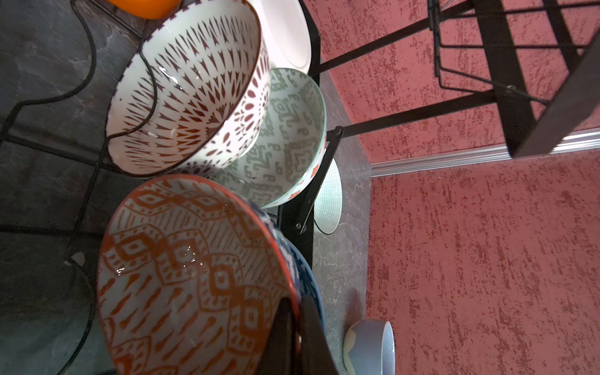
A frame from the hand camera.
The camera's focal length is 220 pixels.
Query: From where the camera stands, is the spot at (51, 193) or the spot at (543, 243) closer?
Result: spot at (51, 193)
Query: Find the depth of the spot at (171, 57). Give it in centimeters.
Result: 15.7
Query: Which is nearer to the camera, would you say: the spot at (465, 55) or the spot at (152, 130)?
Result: spot at (152, 130)
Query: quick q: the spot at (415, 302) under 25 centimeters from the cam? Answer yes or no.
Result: No.
